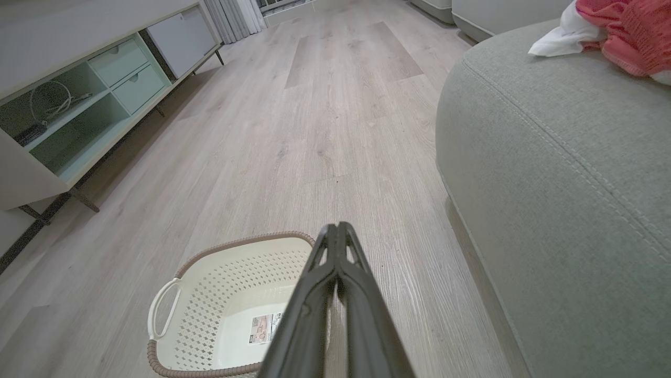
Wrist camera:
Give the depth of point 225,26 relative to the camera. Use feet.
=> Approx. 10.6 ft
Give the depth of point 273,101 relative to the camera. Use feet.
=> Approx. 4.9 ft
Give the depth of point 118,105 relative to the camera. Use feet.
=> Approx. 4.3 ft
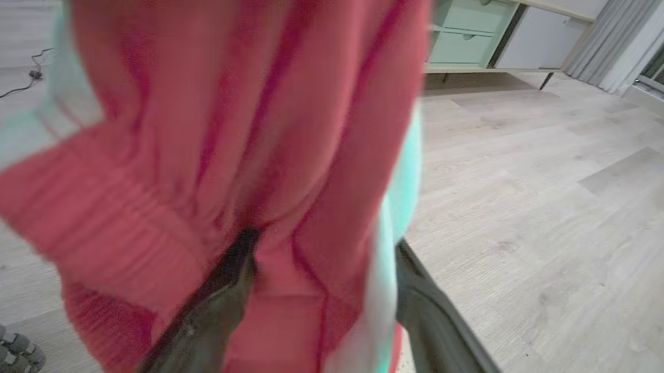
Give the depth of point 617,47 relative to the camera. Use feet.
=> Approx. 9.1 ft
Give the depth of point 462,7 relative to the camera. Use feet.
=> Approx. 4.4 ft
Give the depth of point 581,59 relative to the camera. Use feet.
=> Approx. 9.6 ft
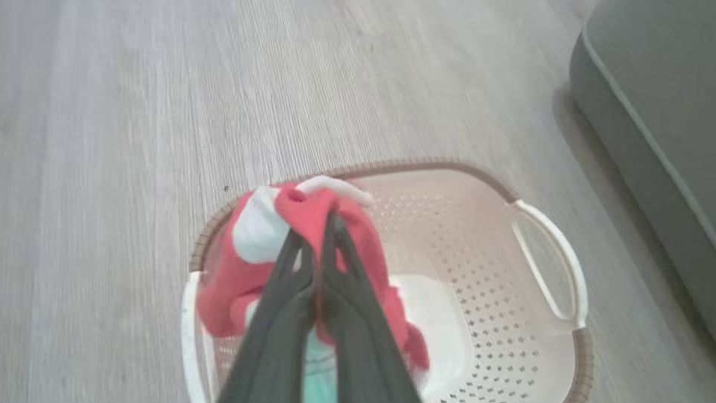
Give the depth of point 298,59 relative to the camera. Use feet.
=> Approx. 1.9 ft
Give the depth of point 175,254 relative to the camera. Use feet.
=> Approx. 1.4 ft
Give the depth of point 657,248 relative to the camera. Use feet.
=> Approx. 1.8 ft
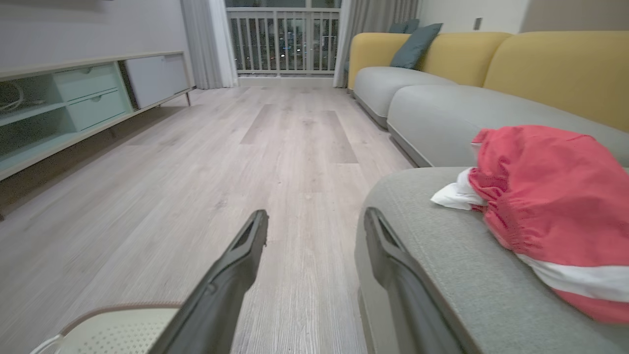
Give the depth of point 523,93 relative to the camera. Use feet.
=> Approx. 4.3 ft
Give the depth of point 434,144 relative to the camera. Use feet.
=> Approx. 3.4 ft
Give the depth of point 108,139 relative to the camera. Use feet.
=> Approx. 5.7 ft
